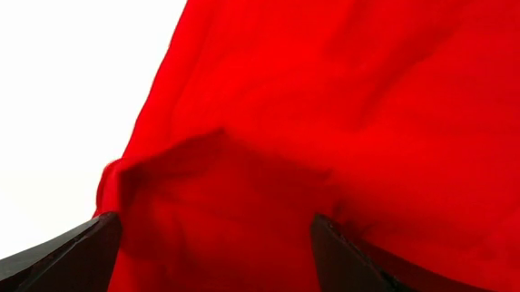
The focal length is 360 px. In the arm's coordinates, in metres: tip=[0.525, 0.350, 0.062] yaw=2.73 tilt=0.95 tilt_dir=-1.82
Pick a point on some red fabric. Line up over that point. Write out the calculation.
Red fabric: at (345, 91)
Where the gripper would land: (231, 218)
Offset right in the image: about 0.056 m
Offset up in the image: about 0.062 m
Image right, in the arm's axes = (cos(yaw), sin(yaw)) = (cos(2.73), sin(2.73)) = (-0.916, 0.400)
Image up, in the arm's axes = (-sin(yaw), cos(yaw)) = (-0.400, -0.916)
Move = offset right * image right + offset up * image up = 0.056 * (-0.916, 0.400) + 0.062 * (-0.400, -0.916) = (-0.076, -0.034) m
Goal = tip + move = (0.525, 0.350) + (-0.076, -0.034) = (0.449, 0.316) m
Distance to move = sqrt((-0.076)^2 + (-0.034)^2) = 0.083 m
Lined up already (within 0.02 m)? 0.083 >= 0.02, so no
